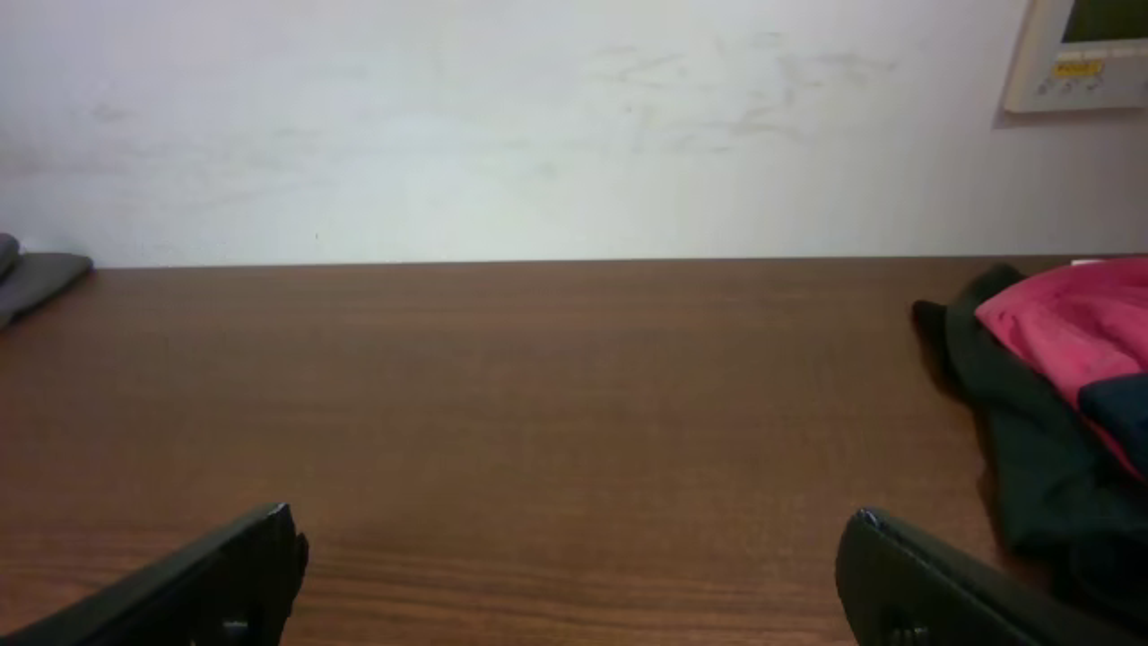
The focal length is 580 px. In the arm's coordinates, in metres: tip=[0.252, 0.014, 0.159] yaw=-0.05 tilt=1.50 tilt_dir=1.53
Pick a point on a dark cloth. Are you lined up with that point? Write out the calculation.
Dark cloth: pixel (1069, 501)
Going straight down, the gripper lands: below the picture
Gap right in the picture ≈ 0.245 m
Gap up in the picture ≈ 0.148 m
Picture right, in the arm's axes = (cos(yaw), sin(yaw)) = (cos(-0.05), sin(-0.05)) = (0.999, -0.050)
Picture up, in the arm's axes = (-sin(yaw), cos(yaw)) = (0.050, 0.999)
Move = gap right × picture right + gap up × picture up = 0.245 × (0.999, -0.050) + 0.148 × (0.050, 0.999) = (0.252, 0.136) m
New position = tip + move = (0.252, 0.014) + (0.252, 0.136) = (0.504, 0.150) m
Length of the move = √(0.252² + 0.136²) = 0.286 m
Lined up (within 0.02 m)? 0.286 ≥ 0.02, so no
